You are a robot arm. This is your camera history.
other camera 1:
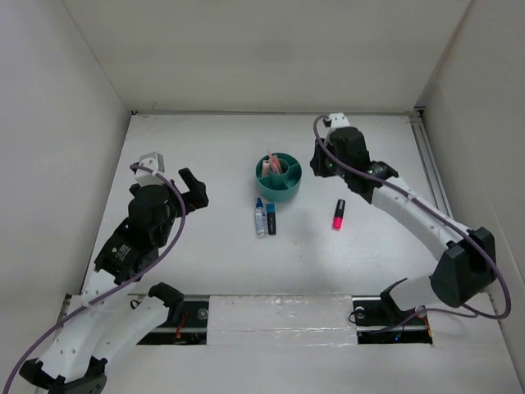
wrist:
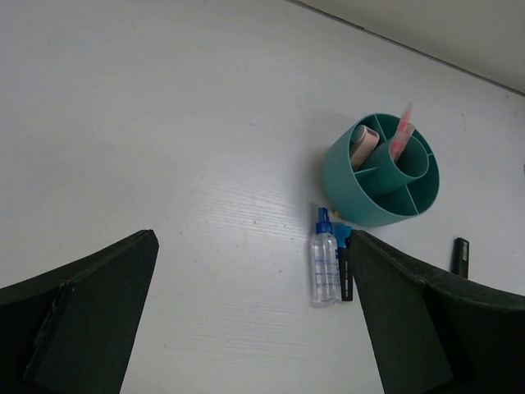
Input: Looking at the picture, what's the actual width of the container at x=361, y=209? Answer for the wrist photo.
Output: Approximately 16.6 centimetres.
